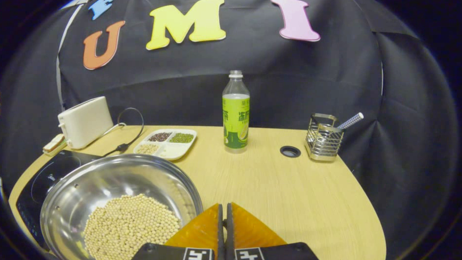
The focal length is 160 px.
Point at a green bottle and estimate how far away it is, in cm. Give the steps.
Position in the image: (235, 95)
Edge pixels: (223, 111), (249, 111)
Size in pixels = 249 - 223 = 26 px
Actual size: about 5.6 cm
Depth = focal length * actual size / size in pixels = 160 * 5.6 / 26 = 34.5 cm
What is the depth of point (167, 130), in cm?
48.5
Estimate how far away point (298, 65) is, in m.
0.488
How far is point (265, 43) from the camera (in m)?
0.469
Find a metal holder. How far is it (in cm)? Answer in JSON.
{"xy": [325, 135], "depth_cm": 30.1}
